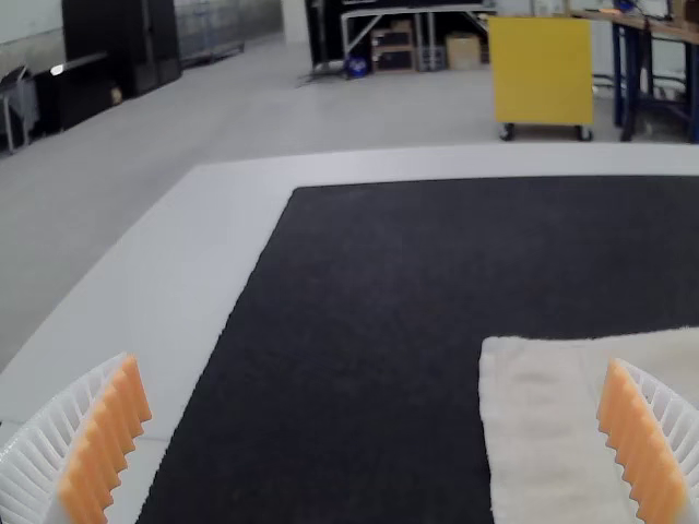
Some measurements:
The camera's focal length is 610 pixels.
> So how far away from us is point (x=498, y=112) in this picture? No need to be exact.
About 387 cm
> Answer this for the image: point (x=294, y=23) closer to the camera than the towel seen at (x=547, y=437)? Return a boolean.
False
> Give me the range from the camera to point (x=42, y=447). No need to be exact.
About 9 cm
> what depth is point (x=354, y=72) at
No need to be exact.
About 677 cm
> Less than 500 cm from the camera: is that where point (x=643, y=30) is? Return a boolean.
True
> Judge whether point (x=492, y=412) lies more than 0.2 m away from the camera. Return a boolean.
True
